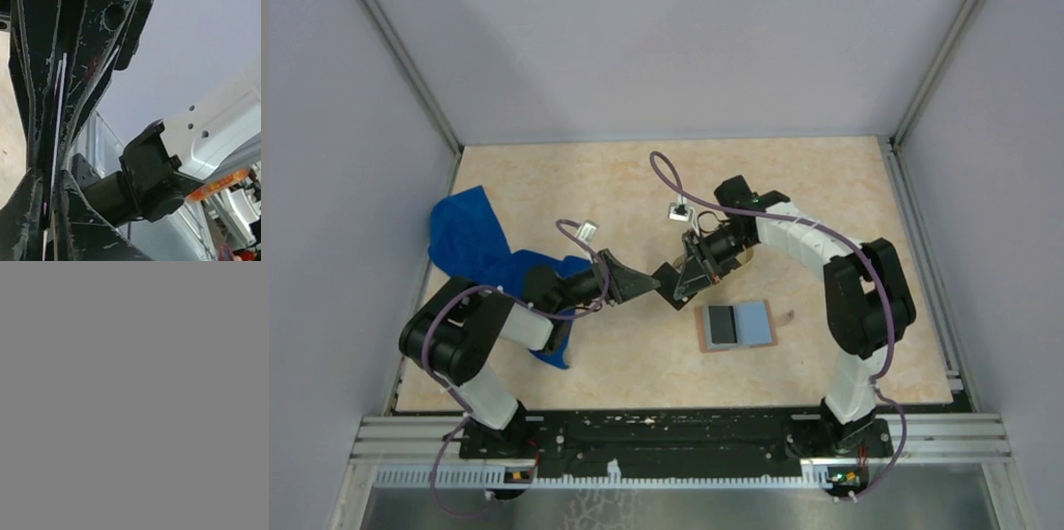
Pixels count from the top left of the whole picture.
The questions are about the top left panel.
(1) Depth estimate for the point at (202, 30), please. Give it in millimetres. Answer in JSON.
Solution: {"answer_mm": 786}
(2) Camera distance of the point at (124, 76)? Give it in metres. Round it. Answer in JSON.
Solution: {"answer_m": 0.83}
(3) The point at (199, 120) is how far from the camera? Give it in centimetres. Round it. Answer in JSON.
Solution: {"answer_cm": 49}
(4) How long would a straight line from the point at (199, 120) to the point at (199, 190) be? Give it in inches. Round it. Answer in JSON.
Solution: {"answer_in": 29}
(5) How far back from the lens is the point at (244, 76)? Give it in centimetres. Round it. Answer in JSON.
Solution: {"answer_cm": 47}
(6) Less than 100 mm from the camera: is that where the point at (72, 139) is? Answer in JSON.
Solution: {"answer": false}
